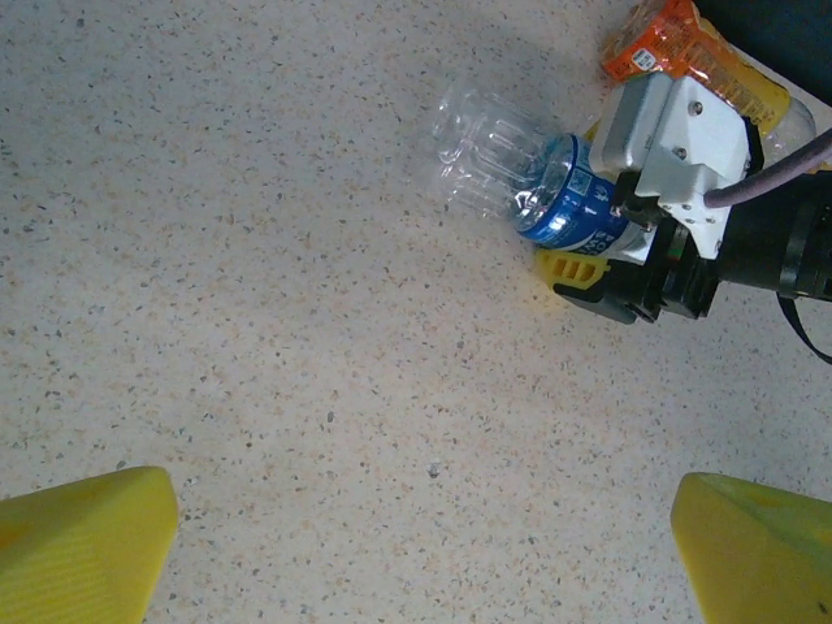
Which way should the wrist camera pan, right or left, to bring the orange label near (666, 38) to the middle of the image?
right
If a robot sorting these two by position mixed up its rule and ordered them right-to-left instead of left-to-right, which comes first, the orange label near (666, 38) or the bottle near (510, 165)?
the orange label
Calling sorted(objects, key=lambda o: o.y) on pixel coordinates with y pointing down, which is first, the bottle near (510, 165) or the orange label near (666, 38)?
the orange label
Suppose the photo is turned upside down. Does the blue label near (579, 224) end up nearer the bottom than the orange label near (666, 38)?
no
